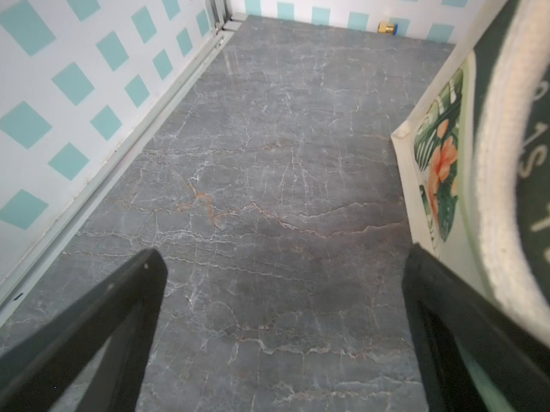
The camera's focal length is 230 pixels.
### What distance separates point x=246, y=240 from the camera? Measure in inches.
8.2 inches.

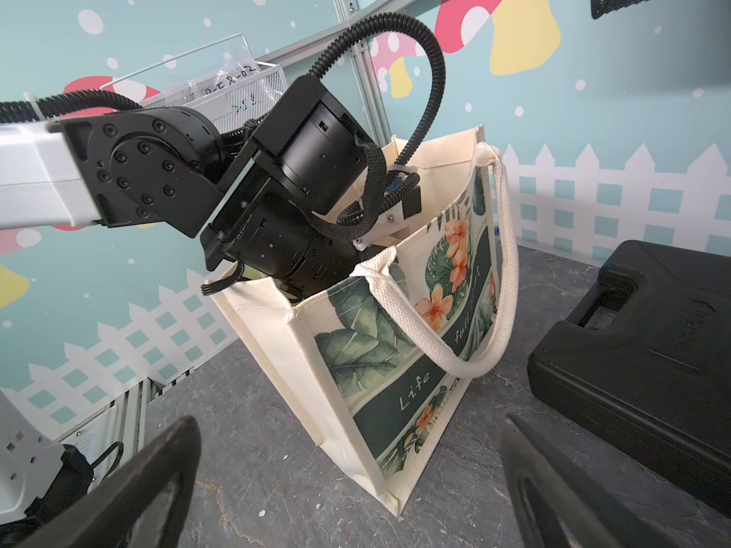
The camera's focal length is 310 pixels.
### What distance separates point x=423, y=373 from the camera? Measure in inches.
11.3 inches.

